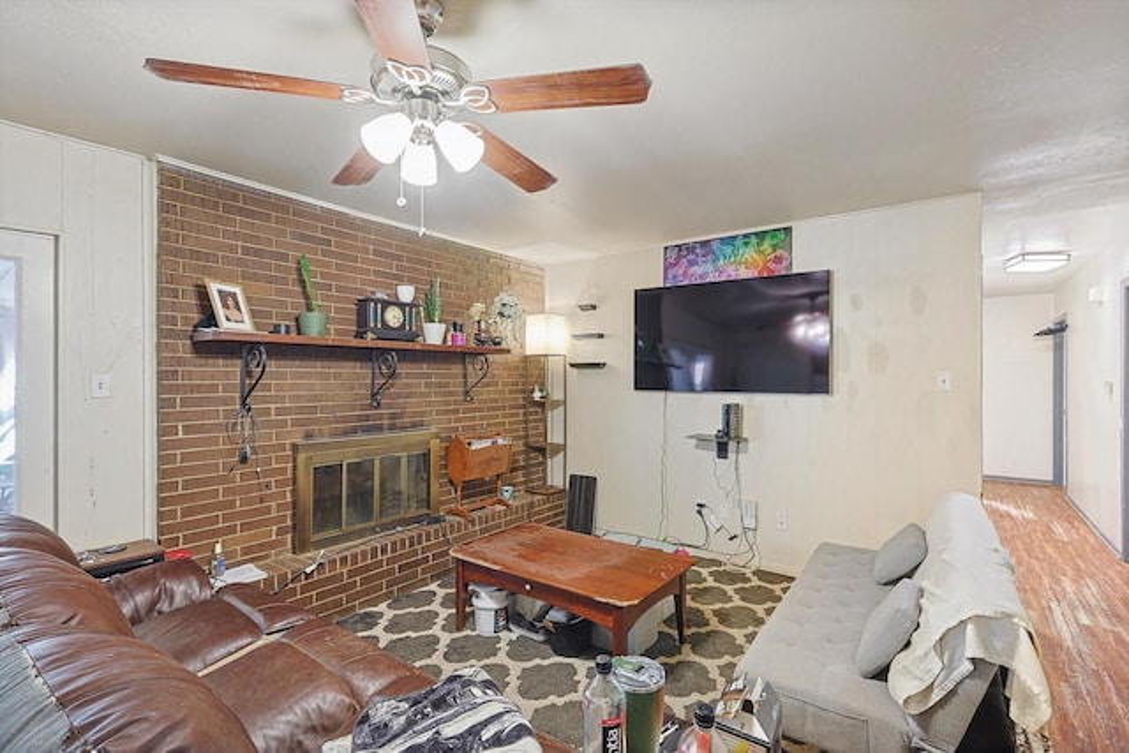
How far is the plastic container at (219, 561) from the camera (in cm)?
260.5
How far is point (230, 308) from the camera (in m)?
2.652
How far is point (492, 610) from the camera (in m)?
2.717
